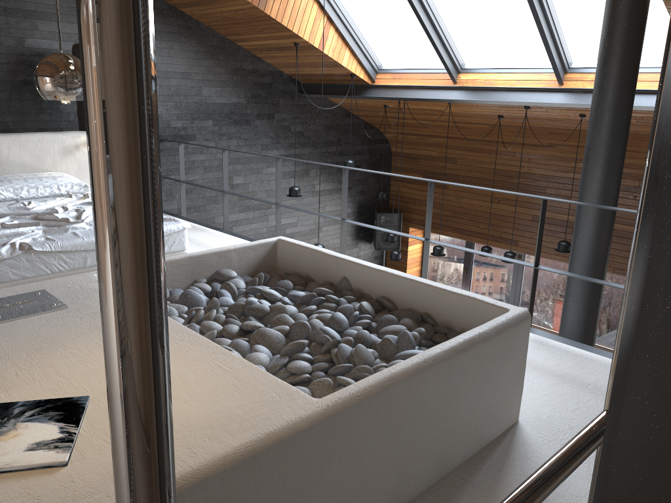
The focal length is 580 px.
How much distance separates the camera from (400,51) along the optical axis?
23.9 ft

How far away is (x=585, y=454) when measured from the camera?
23.1 inches

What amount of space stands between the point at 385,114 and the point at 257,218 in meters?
2.45

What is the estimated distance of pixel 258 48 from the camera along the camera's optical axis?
25.4 ft

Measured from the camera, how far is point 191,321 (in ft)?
9.35

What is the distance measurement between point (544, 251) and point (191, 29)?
5.89m

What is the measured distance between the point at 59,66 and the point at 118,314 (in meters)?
1.57

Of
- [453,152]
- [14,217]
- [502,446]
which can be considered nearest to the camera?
[502,446]

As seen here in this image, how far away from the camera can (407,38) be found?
6.99m

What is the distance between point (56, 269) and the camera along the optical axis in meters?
3.47

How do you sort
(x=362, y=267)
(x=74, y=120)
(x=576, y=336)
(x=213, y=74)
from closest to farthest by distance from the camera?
1. (x=362, y=267)
2. (x=576, y=336)
3. (x=74, y=120)
4. (x=213, y=74)

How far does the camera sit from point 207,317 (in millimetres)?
2852

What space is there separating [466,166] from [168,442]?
9.64 meters

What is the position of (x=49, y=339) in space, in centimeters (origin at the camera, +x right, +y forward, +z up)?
(-111, 225, -35)

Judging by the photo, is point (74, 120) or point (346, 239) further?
point (346, 239)

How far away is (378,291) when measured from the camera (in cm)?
332

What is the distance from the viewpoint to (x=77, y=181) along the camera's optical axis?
16.3 ft

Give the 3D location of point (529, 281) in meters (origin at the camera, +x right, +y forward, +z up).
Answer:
(3.19, 9.55, -0.52)

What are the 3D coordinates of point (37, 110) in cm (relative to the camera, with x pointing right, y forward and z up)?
(-329, 641, 154)

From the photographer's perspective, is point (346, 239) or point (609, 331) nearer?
point (609, 331)

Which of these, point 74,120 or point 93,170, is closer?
point 93,170

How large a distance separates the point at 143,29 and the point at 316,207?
9.34 meters

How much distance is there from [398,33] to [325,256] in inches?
173
